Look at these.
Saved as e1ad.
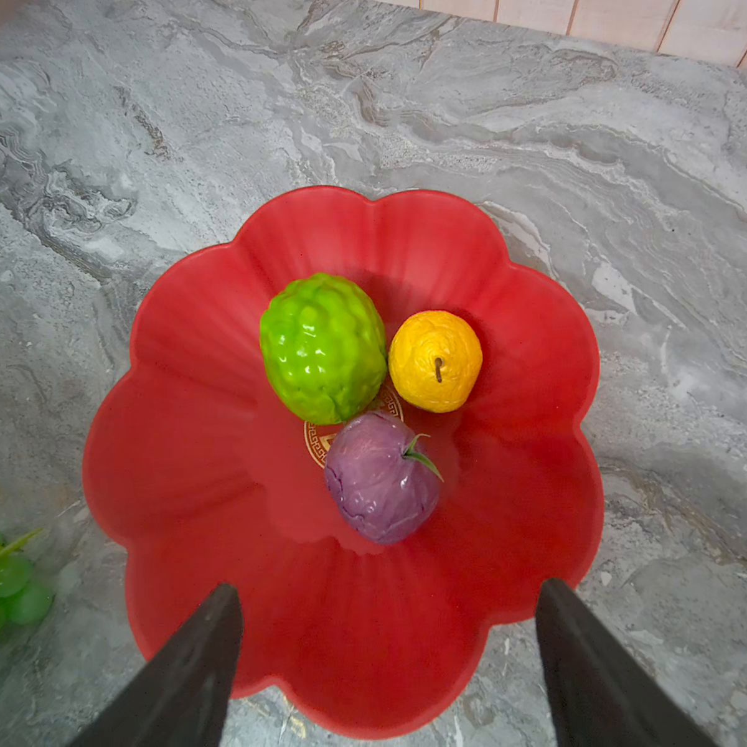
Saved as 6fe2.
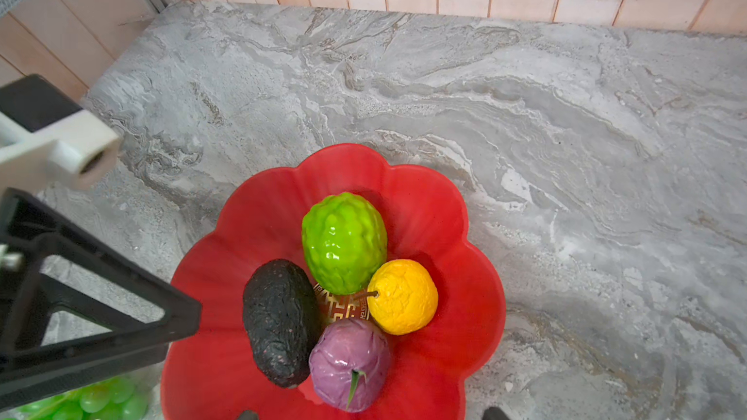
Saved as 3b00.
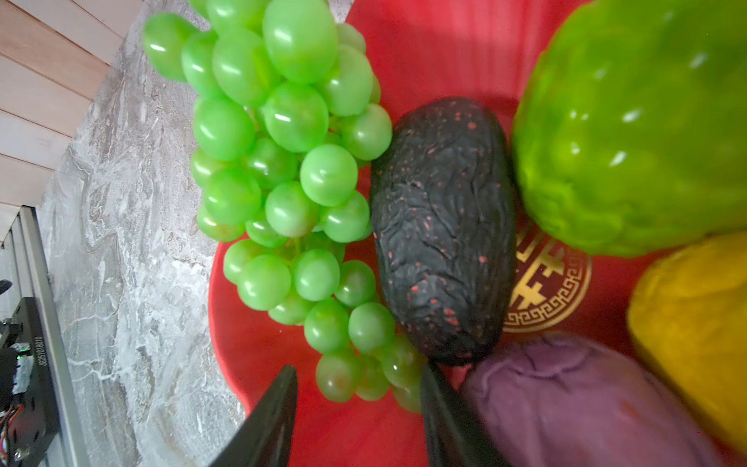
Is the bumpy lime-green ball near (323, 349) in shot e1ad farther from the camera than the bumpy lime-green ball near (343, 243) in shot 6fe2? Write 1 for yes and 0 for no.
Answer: 0
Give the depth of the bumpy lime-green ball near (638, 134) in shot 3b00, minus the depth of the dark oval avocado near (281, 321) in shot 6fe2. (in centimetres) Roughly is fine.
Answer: -17 cm
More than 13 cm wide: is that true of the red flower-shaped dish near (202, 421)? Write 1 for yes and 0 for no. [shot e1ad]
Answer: 1
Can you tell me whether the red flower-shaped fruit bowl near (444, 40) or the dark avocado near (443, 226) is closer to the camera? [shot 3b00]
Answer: the dark avocado
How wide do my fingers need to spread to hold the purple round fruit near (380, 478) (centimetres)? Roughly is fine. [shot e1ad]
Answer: 4 cm
